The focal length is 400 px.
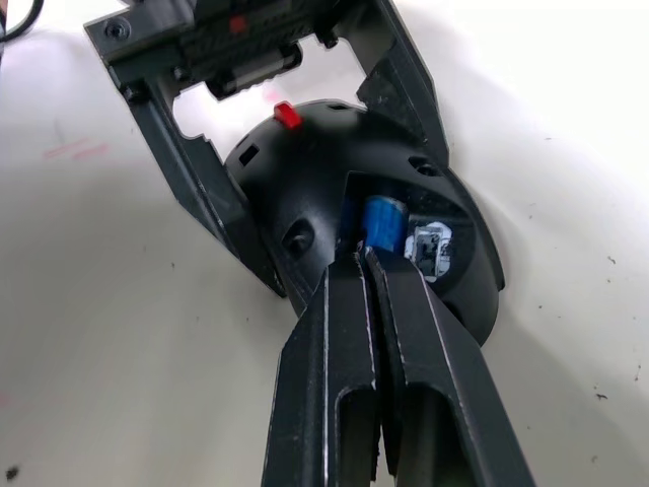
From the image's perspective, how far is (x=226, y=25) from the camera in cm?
11.9

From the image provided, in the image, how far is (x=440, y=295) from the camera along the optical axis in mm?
104

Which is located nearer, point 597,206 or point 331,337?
point 331,337

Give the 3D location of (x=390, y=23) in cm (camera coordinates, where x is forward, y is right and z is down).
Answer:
(13.2, 2.2, -6.9)

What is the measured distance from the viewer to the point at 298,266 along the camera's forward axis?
0.108 m

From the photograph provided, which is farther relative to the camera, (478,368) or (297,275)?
(297,275)

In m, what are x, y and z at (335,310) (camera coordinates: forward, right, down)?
(0.068, 0.002, 0.013)

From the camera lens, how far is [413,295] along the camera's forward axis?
7.0 centimetres

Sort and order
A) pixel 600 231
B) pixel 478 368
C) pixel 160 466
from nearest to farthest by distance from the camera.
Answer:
pixel 478 368, pixel 160 466, pixel 600 231

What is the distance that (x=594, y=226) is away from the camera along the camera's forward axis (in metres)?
0.123

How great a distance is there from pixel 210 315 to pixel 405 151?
0.248 ft

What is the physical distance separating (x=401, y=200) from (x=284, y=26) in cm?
7.4

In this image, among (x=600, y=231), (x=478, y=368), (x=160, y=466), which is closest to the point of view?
(x=478, y=368)

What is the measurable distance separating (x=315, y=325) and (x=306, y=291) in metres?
0.041

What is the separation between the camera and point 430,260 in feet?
0.359

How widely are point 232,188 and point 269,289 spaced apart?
3.2cm

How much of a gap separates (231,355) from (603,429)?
9.2 centimetres

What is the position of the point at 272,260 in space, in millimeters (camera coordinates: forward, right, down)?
(114, -15, 8)

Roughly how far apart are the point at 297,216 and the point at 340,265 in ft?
0.093

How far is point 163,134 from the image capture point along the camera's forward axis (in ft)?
0.355

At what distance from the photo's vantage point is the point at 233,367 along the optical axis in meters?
0.109

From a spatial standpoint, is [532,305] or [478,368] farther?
[532,305]

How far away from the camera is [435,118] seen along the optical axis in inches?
5.10
